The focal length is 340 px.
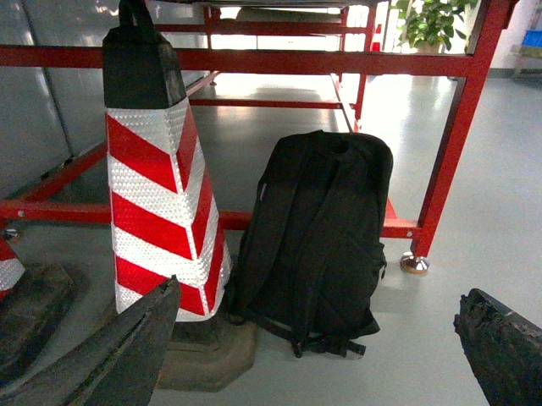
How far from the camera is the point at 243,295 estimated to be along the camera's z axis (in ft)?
2.366

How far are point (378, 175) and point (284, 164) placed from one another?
0.196 meters

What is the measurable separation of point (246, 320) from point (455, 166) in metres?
0.613

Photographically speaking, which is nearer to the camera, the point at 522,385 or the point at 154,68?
the point at 522,385

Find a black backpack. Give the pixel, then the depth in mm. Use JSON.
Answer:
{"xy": [317, 245], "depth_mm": 670}

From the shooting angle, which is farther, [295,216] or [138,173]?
[295,216]

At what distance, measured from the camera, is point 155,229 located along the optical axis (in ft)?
1.954

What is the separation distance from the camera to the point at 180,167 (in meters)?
0.560

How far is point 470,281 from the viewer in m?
0.931

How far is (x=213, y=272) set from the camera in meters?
0.698

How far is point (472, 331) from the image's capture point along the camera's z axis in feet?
0.304

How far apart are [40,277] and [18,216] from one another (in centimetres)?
26.1

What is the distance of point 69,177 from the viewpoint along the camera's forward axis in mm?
1197

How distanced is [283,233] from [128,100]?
14.18 inches

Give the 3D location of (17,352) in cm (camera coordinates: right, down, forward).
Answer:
(-51.3, 28.5, 67.1)

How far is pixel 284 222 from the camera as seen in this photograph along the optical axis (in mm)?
665

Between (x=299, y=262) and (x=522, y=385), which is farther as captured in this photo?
(x=299, y=262)

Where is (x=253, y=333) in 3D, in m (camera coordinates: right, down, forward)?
(-0.046, 0.277, 0.752)

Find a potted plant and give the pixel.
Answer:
(427, 22)
